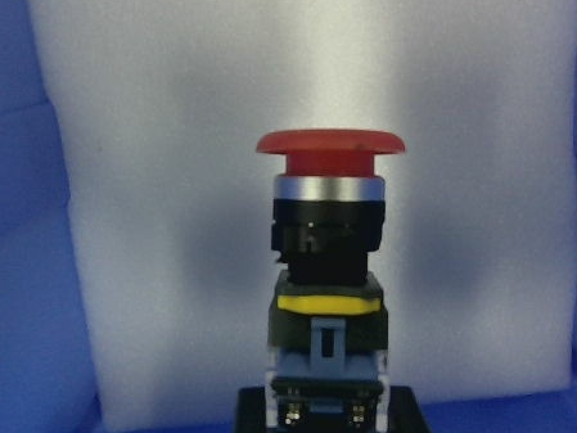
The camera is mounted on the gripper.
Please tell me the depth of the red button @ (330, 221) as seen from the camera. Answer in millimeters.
approximately 139 mm
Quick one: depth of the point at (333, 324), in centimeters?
approximately 14.0 cm
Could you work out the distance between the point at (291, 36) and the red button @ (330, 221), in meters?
approximately 0.077 m
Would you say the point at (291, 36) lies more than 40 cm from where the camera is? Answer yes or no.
no
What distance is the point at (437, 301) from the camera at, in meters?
approximately 0.212 m
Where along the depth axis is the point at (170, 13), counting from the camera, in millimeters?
approximately 187 mm
